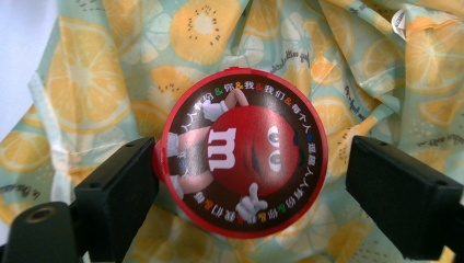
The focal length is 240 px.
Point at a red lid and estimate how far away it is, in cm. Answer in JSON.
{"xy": [241, 155], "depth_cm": 7.3}
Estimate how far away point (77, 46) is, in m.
0.109
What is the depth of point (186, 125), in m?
0.074
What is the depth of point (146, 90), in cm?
14.9
